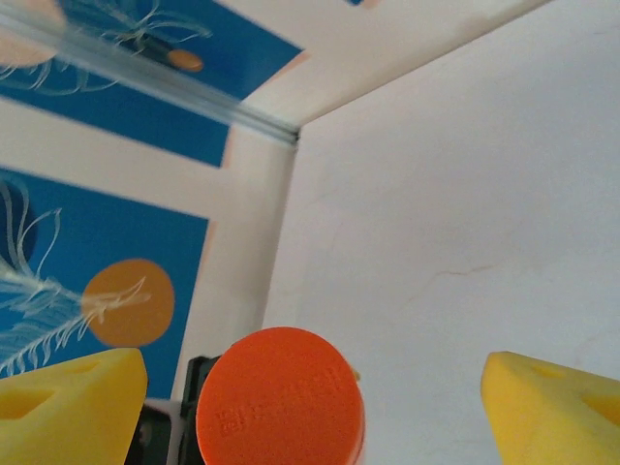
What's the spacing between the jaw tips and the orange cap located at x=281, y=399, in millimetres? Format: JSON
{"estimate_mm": 21}
